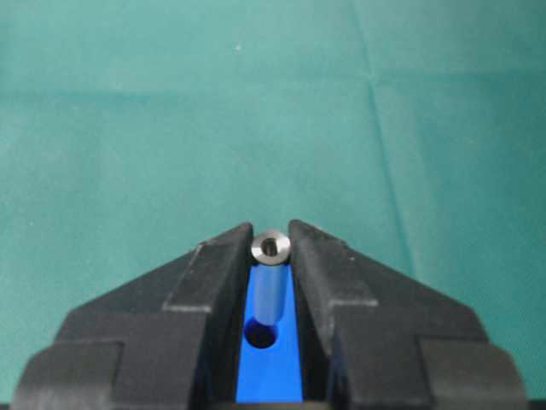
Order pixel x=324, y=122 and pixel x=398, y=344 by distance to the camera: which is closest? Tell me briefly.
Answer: Pixel x=398, y=344 is closer.
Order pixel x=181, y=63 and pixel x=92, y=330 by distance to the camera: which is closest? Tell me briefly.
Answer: Pixel x=92, y=330 is closer.
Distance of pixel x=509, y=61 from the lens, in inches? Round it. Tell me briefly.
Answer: It's about 12in away.
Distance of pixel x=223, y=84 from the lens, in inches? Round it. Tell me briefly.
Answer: 11in, roughly.
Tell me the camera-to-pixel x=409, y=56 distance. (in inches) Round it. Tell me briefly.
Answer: That's 12in.
